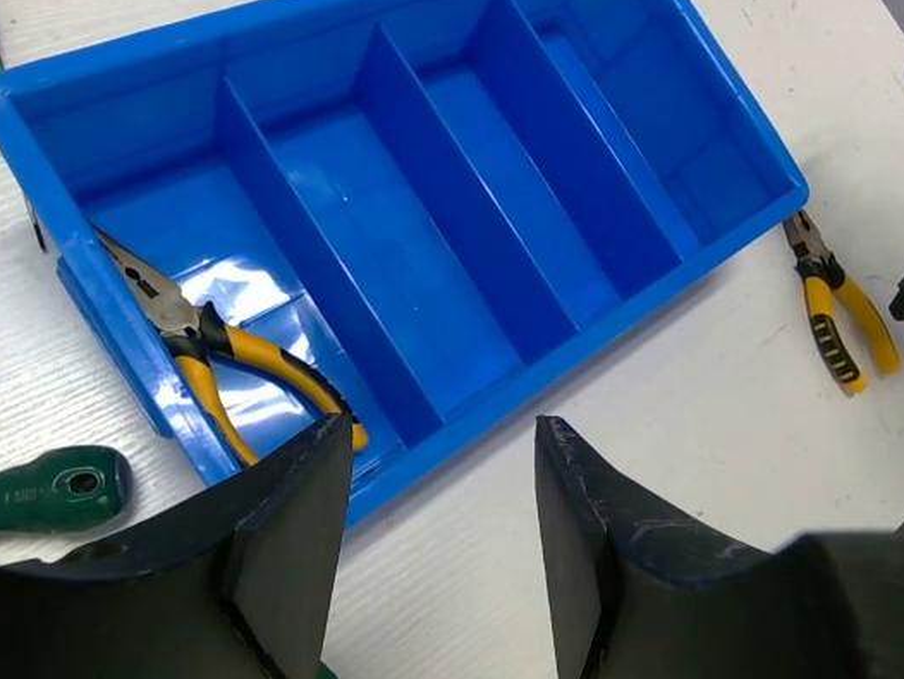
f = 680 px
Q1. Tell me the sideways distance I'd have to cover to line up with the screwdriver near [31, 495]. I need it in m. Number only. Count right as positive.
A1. -0.156

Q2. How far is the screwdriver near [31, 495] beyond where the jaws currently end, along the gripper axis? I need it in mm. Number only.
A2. 34

